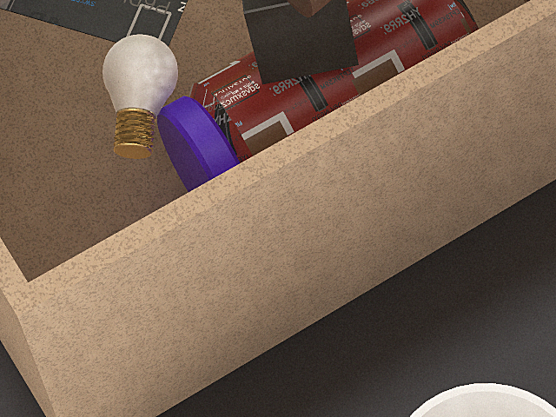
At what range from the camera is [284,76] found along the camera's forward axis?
70.9cm

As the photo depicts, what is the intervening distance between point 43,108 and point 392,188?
0.652 ft

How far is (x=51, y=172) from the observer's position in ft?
2.52

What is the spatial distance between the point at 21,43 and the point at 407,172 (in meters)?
0.23

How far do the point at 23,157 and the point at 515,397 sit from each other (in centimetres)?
27.2

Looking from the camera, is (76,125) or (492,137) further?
(76,125)

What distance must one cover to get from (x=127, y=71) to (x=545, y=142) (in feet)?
0.59

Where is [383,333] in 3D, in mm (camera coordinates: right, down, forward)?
(46, 54, 738)

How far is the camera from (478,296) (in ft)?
2.44

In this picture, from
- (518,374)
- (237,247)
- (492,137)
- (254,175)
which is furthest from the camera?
(518,374)

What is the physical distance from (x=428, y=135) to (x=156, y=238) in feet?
0.40

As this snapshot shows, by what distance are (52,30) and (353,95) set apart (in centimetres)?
16.5

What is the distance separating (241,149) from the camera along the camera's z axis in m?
0.71

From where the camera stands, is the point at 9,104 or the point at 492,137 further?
the point at 9,104

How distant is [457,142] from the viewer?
0.66 m

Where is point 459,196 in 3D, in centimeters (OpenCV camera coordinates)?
(7.6, -0.5, 71.3)

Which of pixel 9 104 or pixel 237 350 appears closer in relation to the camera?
pixel 237 350

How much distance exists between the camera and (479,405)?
2.044ft

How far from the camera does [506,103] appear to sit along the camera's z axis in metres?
0.66

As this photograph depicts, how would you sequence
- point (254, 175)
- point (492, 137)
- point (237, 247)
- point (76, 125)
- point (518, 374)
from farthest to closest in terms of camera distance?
point (76, 125), point (518, 374), point (492, 137), point (237, 247), point (254, 175)

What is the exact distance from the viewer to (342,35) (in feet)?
2.28

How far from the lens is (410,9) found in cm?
72.7

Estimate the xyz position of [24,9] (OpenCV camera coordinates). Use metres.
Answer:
(-0.120, -0.094, 0.803)
